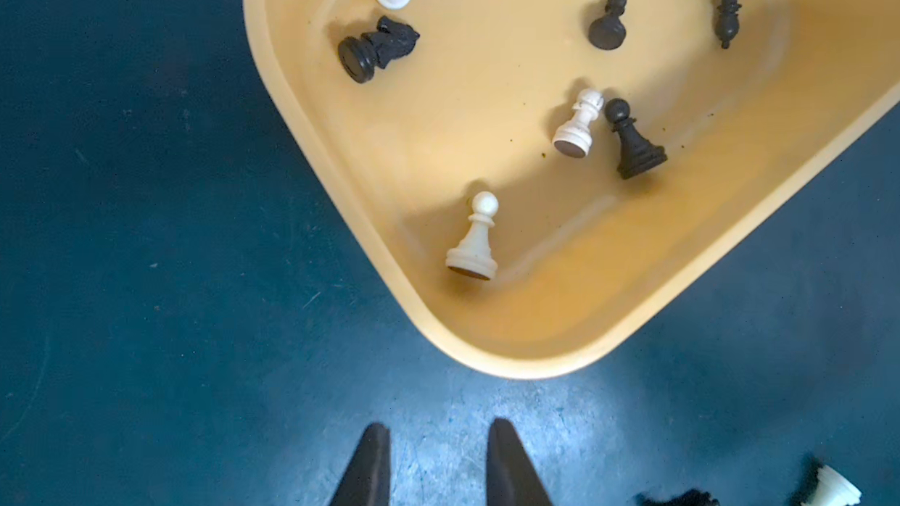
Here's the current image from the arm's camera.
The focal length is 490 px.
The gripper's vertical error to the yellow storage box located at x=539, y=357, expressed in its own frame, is 21 mm down.
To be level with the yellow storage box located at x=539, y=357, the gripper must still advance 46 mm.
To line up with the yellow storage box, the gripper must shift right.
